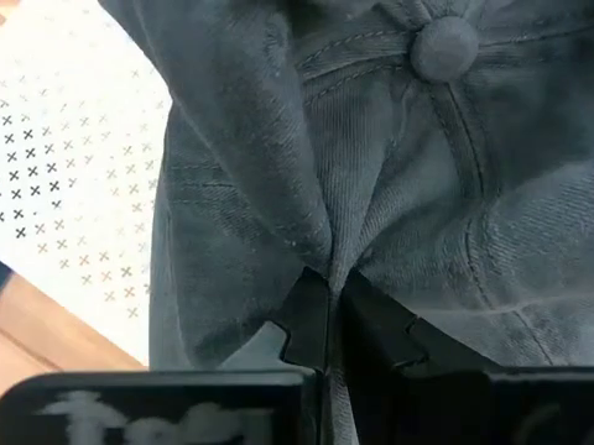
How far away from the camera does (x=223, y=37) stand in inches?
4.07

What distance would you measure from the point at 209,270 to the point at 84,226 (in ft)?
0.536

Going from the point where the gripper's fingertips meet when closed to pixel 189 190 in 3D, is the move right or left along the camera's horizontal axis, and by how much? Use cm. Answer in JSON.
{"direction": "left", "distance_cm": 4.4}

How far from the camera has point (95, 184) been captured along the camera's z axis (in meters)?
0.248

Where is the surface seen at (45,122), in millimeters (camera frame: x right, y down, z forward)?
(-157, -62, 250)

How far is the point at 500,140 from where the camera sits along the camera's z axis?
0.136 m

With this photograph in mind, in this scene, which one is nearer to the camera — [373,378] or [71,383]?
[71,383]

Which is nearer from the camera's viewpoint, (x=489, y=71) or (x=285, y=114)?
(x=285, y=114)

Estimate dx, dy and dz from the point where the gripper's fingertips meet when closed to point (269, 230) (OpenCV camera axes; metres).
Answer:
(-0.019, -0.016, 0.005)

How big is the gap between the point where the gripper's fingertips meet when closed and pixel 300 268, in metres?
0.012

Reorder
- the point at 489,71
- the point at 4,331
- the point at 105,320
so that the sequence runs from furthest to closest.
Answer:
the point at 4,331
the point at 105,320
the point at 489,71

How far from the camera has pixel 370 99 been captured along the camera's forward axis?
0.425 ft

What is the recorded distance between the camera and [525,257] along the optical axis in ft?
0.388

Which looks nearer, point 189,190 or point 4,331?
point 189,190

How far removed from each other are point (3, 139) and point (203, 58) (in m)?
0.216

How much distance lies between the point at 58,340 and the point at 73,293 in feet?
0.582

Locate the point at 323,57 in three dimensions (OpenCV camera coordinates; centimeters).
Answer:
(0.8, -5.3, 12.7)

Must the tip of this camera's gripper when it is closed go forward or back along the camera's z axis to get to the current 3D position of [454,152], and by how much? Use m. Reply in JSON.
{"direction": "forward", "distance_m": 0.027}

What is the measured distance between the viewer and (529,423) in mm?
34

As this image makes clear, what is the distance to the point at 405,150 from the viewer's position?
0.436 feet

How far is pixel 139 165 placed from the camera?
0.247 meters

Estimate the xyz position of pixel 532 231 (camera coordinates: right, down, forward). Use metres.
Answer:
(0.071, 0.003, 0.120)

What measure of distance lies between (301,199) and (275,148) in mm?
15

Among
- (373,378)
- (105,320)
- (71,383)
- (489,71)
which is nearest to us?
(71,383)

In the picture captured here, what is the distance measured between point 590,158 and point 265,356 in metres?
0.125

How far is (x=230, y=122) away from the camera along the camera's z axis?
0.107m
